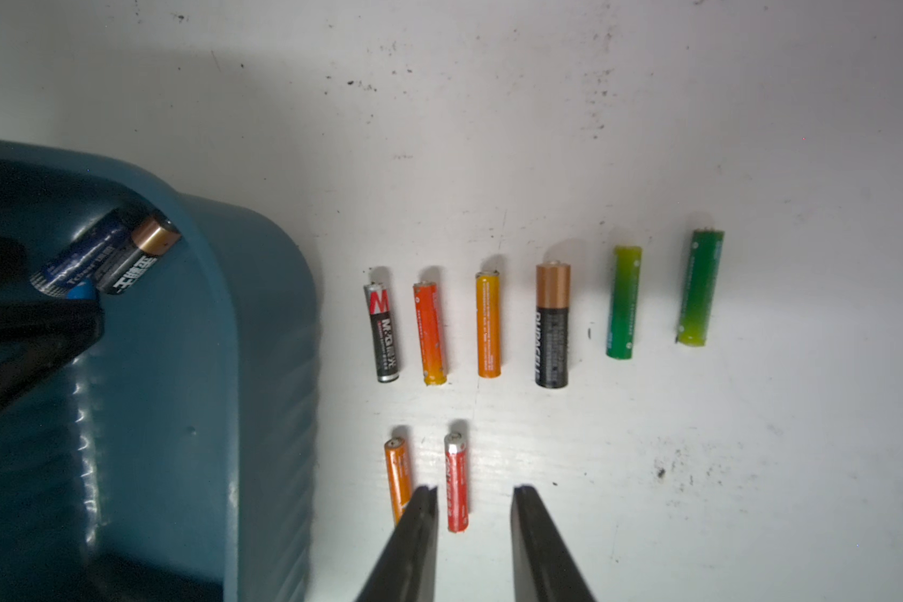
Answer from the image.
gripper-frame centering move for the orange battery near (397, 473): Left: 3cm, then down: 5cm.
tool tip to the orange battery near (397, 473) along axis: 6cm.
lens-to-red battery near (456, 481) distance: 17cm.
